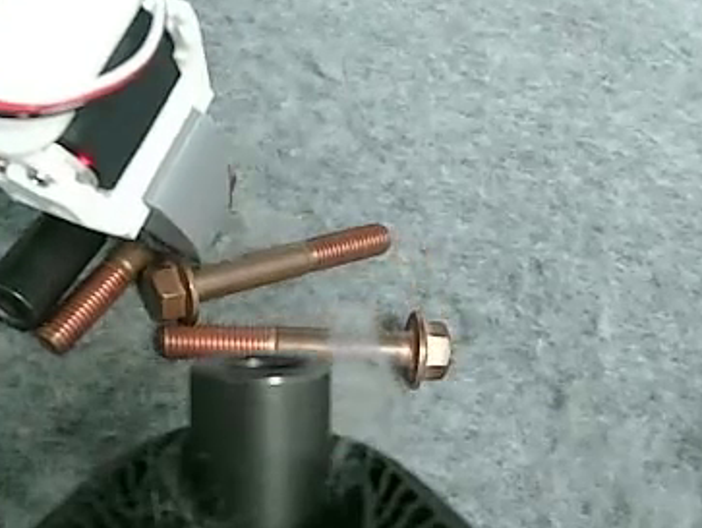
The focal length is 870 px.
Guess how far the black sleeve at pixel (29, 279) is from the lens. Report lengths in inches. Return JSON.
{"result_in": 8.4}
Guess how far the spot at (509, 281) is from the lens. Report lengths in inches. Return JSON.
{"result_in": 10.6}
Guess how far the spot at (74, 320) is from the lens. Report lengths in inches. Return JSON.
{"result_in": 8.5}
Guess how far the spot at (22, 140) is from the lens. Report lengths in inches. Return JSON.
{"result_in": 6.1}
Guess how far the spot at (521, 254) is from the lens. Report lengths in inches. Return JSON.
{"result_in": 11.0}
